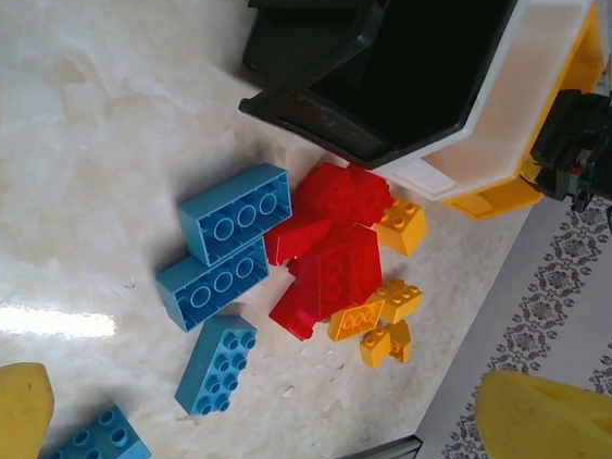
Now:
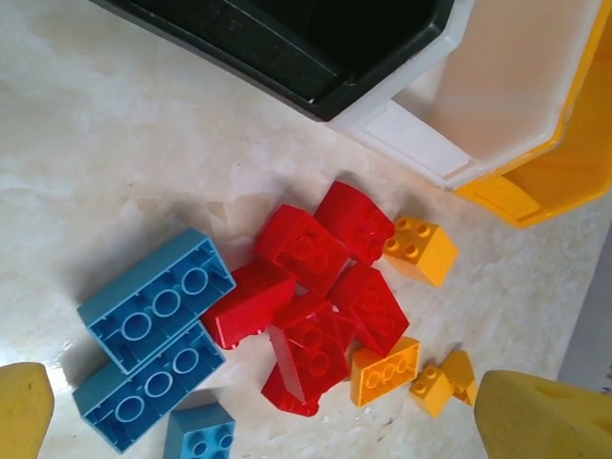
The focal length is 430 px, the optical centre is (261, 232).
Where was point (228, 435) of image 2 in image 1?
[253, 339]
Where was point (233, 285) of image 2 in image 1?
[290, 214]
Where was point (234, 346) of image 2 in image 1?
[278, 264]
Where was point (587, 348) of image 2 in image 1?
[477, 341]
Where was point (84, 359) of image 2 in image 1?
[167, 252]
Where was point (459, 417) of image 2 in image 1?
[387, 374]
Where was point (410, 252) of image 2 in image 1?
[397, 223]
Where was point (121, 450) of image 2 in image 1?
[187, 329]
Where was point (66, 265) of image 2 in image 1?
[176, 170]
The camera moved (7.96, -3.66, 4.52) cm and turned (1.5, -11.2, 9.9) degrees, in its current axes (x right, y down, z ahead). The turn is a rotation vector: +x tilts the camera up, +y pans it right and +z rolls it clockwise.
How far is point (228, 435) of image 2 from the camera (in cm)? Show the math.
Same point in image 1: (253, 339)
Lens distortion: small
Without the rotation = (253, 339) rotated by (-1.5, 11.2, -9.9) degrees = (358, 346)
Parallax in x = 358 - 228 = 130 px
Pixels from centre = 358 - 261 = 97 px
Depth = (focal length × move right - pixels from centre × move ahead) / parallax = (430 × 7.96 - 97 × 4.52) / 130 = (3422.8 - 438.44) / 130 = 2984.36 / 130 = 23.0 cm
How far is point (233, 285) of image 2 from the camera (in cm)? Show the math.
Same point in image 1: (290, 214)
Lens distortion: small
Without the rotation = (290, 214) rotated by (-1.5, 11.2, -9.9) degrees = (373, 213)
Parallax in x = 373 - 233 = 140 px
Pixels from centre = 373 - 261 = 112 px
Depth = (focal length × move right - pixels from centre × move ahead) / parallax = (430 × 7.96 - 112 × 4.52) / 140 = (3422.8 - 506.24) / 140 = 2916.56 / 140 = 20.8 cm
